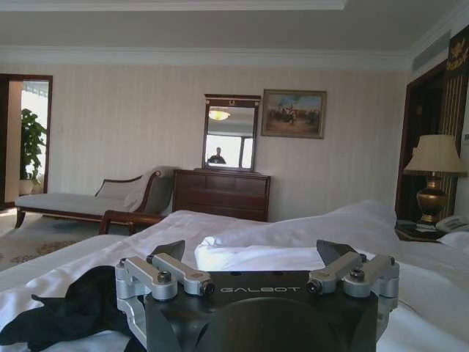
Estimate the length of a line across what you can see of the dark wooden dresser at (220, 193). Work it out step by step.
Actual span ≈ 111.7 cm
Edges: (174, 191), (268, 197)
Span in pixels = sqrt((268 - 174)^2 + (197 - 191)^2) = 94 px
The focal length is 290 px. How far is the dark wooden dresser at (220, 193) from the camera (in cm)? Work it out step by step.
Depth = focal length * actual span / span in pixels = 290 * 111.7 / 94 = 344.6 cm
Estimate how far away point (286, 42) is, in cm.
341.2
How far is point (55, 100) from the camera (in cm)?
410.2
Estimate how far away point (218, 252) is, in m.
0.60
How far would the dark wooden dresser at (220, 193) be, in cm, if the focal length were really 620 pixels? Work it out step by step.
Depth = focal length * actual span / span in pixels = 620 * 111.7 / 94 = 736.7 cm
